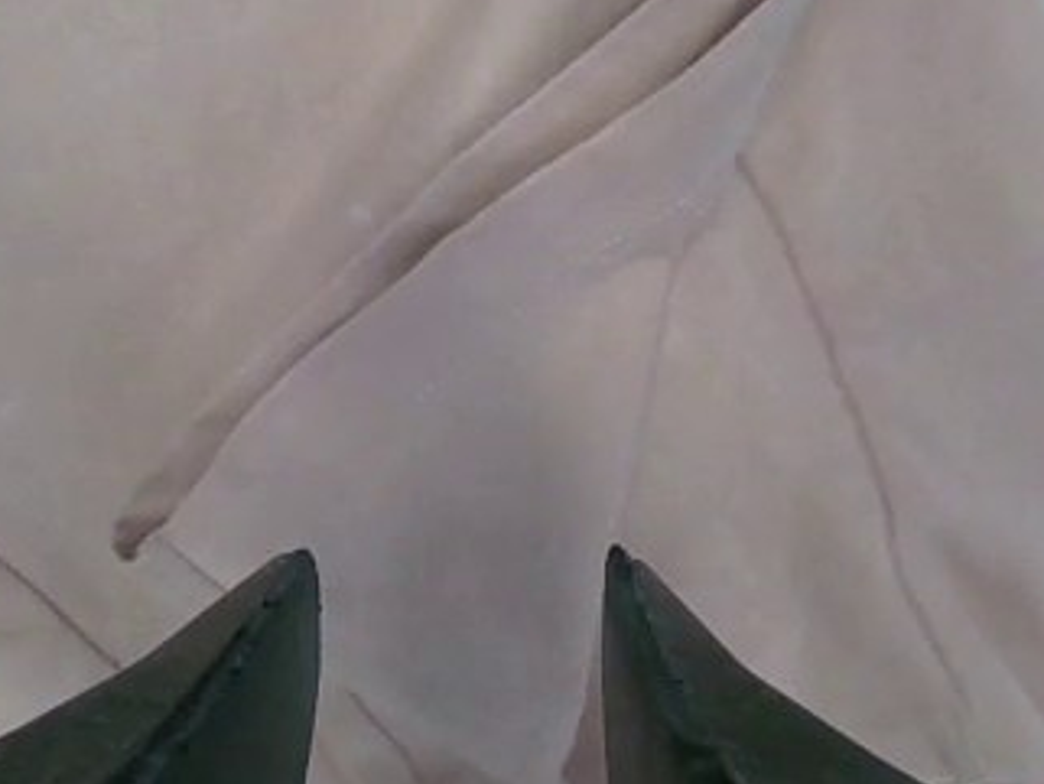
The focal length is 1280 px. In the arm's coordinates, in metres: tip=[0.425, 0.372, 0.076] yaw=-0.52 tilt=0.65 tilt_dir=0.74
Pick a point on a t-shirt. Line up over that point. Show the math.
T-shirt: at (79, 131)
Going straight down, the gripper lands at: (394, 464)
Error right in the picture ≈ -0.042 m
Error up in the picture ≈ 0.051 m
Picture right, in the arm's axes = (cos(yaw), sin(yaw)) = (cos(-0.52), sin(-0.52)) = (0.868, -0.497)
Picture up, in the arm's axes = (-sin(yaw), cos(yaw)) = (0.497, 0.868)
Move = error right * picture right + error up * picture up = -0.042 * (0.868, -0.497) + 0.051 * (0.497, 0.868) = (-0.011, 0.065) m
Goal = tip + move = (0.425, 0.372) + (-0.011, 0.065) = (0.414, 0.437) m
Length of the move = sqrt((-0.011)^2 + 0.065^2) = 0.066 m
Lined up already (within 0.02 m)? 0.066 >= 0.02, so no
